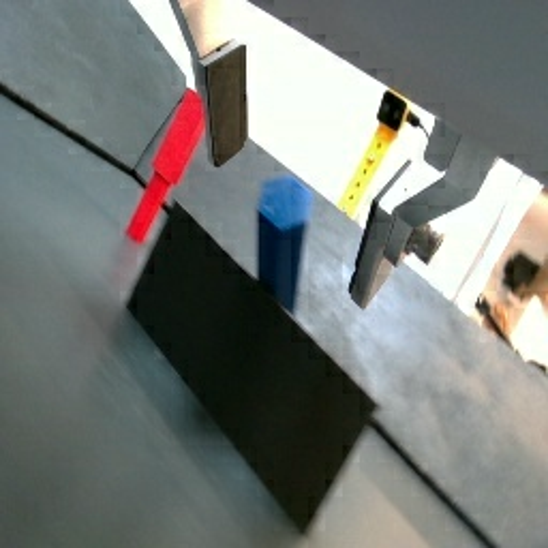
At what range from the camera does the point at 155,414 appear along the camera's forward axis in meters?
0.124

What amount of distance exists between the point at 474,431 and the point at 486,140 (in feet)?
1.206

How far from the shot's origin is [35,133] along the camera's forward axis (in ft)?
1.003

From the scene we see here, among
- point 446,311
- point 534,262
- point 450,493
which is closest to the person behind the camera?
point 450,493

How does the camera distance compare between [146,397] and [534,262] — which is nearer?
[146,397]

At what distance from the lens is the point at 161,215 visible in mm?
425

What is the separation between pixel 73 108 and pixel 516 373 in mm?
582

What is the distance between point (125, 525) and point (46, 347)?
0.182 ft

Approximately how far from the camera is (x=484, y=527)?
30.3 cm

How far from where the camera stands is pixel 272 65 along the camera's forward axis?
2.097 ft

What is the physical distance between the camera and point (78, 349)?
121mm

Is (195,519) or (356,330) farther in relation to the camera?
(356,330)

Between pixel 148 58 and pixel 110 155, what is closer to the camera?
pixel 110 155

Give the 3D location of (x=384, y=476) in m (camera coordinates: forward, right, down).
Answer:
(0.251, 0.088, 0.113)

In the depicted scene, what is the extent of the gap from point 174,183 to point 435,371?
0.323 metres

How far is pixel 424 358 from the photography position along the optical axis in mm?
391

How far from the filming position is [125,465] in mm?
97

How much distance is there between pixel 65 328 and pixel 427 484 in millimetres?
333

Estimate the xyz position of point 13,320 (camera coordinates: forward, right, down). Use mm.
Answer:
(110, -84, 11)

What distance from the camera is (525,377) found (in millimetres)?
400

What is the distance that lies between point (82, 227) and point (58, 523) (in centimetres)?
16.9

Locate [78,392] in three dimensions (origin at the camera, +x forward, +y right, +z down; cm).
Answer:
(10.6, -6.0, 2.8)

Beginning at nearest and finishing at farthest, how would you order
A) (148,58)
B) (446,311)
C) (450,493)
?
1. (450,493)
2. (446,311)
3. (148,58)
